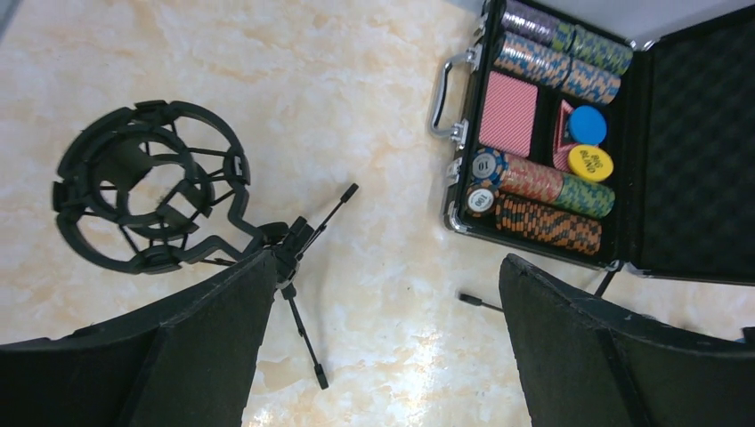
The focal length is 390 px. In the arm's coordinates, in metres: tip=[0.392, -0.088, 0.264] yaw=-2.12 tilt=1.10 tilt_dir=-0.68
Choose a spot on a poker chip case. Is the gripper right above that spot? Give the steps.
Poker chip case: pixel (675, 231)
Spot straight below the gripper: (320, 284)
Error right in the picture ≈ 0.368 m
Error up in the picture ≈ 0.055 m
Picture right, in the arm's axes = (cos(yaw), sin(yaw)) = (cos(-2.12), sin(-2.12)) = (-0.522, -0.853)
Picture up, in the arm's axes = (-sin(yaw), cos(yaw)) = (0.853, -0.522)
Move = error right * picture right + error up * picture up = 0.368 * (-0.522, -0.853) + 0.055 * (0.853, -0.522) = (-0.145, -0.343) m
New position = tip + move = (0.392, -0.088) + (-0.145, -0.343) = (0.247, -0.431) m
Distance to move = sqrt((-0.145)^2 + (-0.343)^2) = 0.372 m
Lined up (within 0.02 m)? 0.372 >= 0.02, so no
